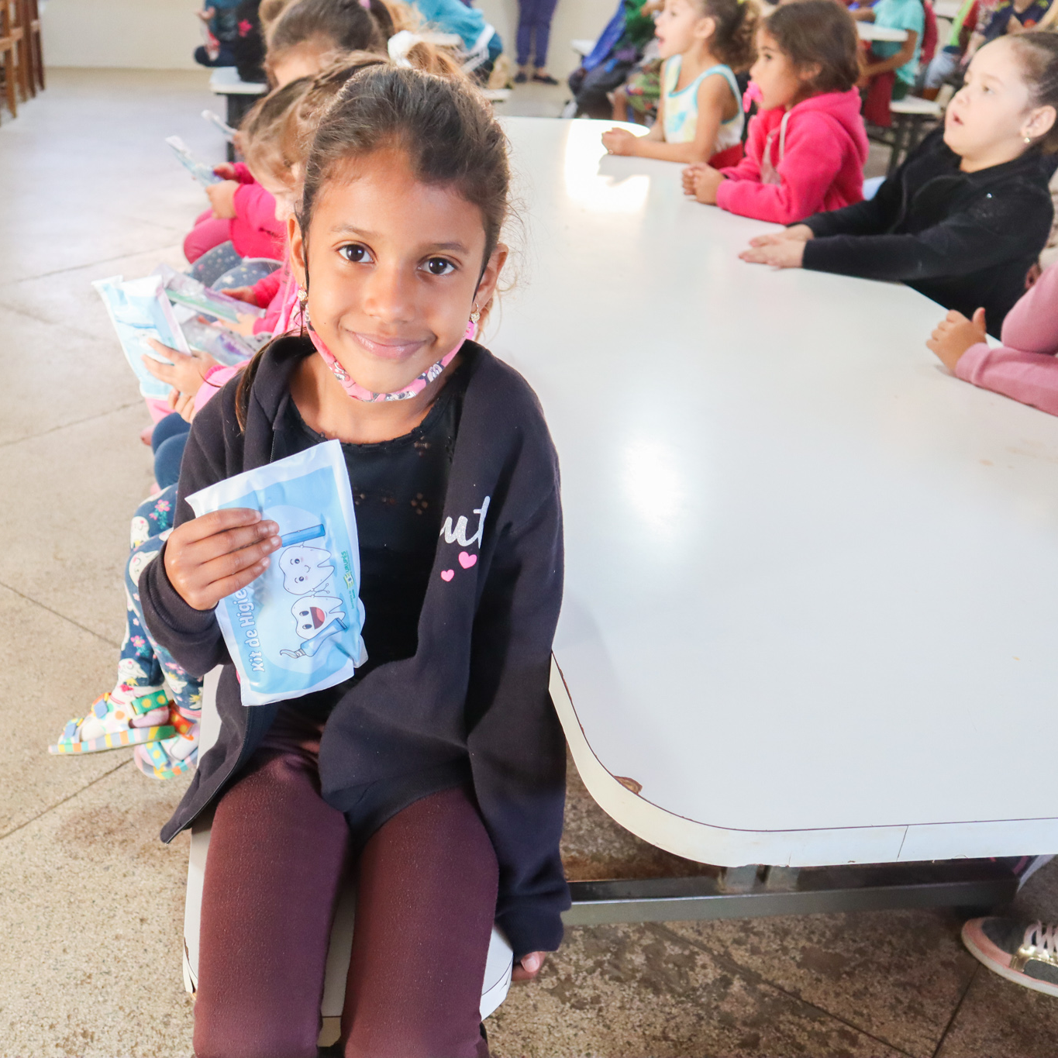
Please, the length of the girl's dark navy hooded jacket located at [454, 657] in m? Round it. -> 0.6 m.
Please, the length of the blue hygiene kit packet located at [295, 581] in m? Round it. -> 0.2 m.
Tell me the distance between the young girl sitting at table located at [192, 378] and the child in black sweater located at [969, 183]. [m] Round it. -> 1.1 m.
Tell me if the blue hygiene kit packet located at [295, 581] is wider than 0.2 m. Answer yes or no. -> No.
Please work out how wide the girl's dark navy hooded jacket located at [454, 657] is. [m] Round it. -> 0.3 m.
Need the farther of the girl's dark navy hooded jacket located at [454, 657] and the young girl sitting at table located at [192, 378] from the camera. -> The young girl sitting at table.
